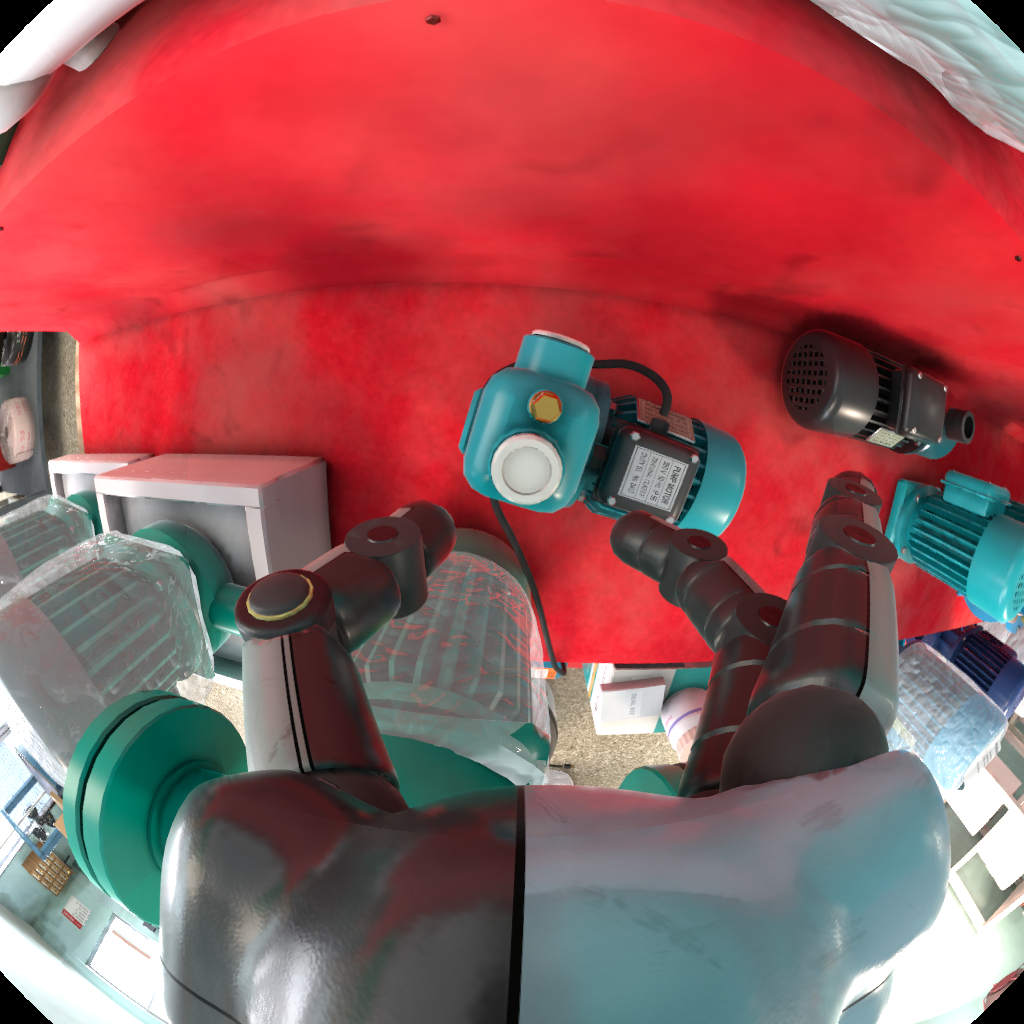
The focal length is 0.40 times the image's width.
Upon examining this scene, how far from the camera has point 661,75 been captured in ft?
0.298

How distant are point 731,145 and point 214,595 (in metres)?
0.542

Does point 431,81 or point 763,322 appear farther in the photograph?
point 763,322

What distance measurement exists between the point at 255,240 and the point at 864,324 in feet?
2.112

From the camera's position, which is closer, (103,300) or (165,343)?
(103,300)

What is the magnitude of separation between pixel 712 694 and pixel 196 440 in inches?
25.45

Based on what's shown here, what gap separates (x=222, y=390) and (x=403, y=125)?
1.496 ft

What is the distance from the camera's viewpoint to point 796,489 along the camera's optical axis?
476mm

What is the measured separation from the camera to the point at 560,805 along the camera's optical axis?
3.1cm

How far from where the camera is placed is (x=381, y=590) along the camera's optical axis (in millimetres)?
116

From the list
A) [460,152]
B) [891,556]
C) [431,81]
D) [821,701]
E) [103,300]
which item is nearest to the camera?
[821,701]

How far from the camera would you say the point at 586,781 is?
1.569 metres

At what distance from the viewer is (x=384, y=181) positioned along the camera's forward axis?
0.661 feet

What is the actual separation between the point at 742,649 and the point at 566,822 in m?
0.081

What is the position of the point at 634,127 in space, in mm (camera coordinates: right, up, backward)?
(59, 185, -132)

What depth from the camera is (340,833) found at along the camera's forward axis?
0.103ft

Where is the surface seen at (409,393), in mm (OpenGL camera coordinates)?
(-117, 136, -452)

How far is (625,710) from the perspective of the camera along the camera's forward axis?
24.37 inches

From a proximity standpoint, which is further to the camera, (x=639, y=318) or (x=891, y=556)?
(x=639, y=318)

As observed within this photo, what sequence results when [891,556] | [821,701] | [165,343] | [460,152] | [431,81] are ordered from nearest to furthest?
[821,701] → [891,556] → [431,81] → [460,152] → [165,343]

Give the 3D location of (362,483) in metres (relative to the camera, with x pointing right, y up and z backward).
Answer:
(-0.183, 0.035, -0.484)

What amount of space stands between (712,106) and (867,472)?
1.940 feet

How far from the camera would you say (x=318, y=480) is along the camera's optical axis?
1.496 feet
